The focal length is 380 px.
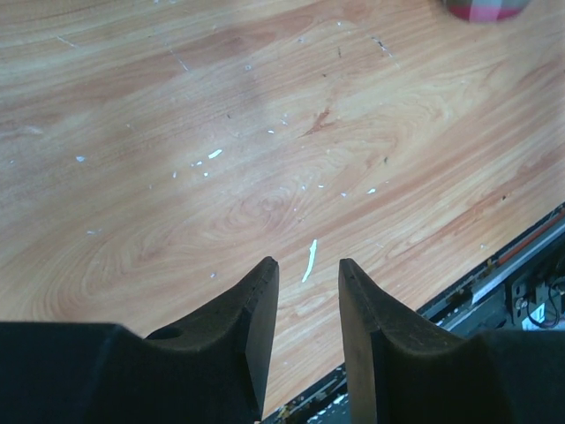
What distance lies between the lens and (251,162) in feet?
0.796

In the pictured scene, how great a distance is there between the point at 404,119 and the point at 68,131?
0.727ft

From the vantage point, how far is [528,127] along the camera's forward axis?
35.5cm

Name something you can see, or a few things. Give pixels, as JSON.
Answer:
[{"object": "case", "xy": [480, 9]}]

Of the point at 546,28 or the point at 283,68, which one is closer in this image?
the point at 283,68

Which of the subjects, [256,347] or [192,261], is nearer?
[256,347]

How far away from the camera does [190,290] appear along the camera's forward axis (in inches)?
9.77

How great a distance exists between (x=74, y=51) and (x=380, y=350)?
198mm

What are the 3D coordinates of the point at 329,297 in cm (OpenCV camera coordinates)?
(3.8, 6.8, 30.1)

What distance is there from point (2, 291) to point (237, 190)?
0.134m

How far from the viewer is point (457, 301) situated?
382mm

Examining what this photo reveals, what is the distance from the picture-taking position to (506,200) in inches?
14.55

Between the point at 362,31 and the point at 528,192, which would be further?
the point at 528,192

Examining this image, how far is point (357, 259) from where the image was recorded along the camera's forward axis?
0.304 meters

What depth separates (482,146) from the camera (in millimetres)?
333

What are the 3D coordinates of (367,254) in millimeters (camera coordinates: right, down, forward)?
(70, 35, 307)

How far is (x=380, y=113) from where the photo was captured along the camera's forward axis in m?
0.275

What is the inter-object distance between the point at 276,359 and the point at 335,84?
8.15 inches
